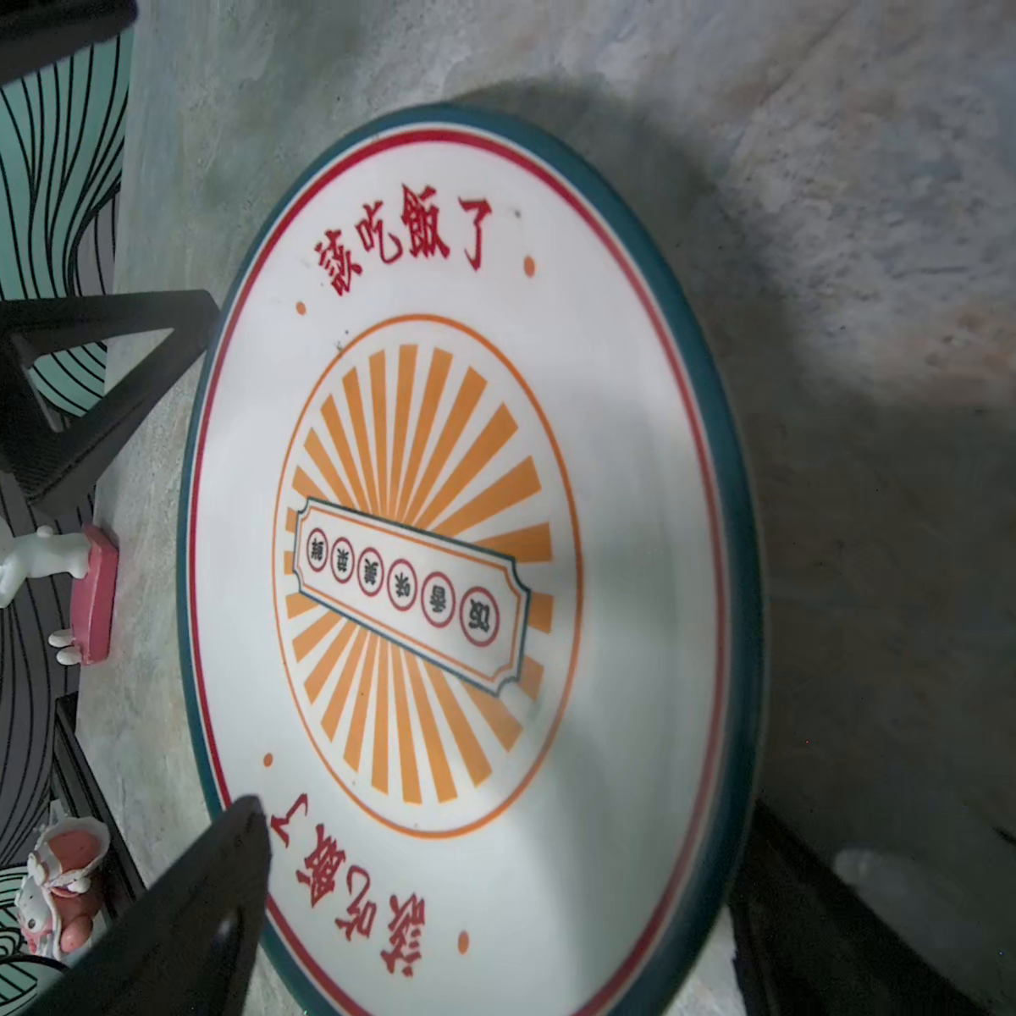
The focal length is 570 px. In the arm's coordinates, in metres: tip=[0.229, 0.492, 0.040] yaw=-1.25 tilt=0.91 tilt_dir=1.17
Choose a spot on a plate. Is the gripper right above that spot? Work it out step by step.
Plate: pixel (470, 573)
Spot straight below the gripper: (554, 792)
Offset right in the picture ~ -0.023 m
Offset up in the picture ~ 0.037 m
Picture right, in the arm's axes = (cos(yaw), sin(yaw)) = (cos(-1.25), sin(-1.25)) = (0.315, -0.949)
Picture up, in the arm's axes = (-sin(yaw), cos(yaw)) = (0.949, 0.315)
Move = offset right * picture right + offset up * picture up = -0.023 * (0.315, -0.949) + 0.037 * (0.949, 0.315) = (0.028, 0.033) m
Goal = tip + move = (0.229, 0.492) + (0.028, 0.033) = (0.257, 0.525) m
Length of the move = sqrt(0.028**2 + 0.033**2) = 0.043 m
Lined up (within 0.02 m)? 0.043 >= 0.02, so no
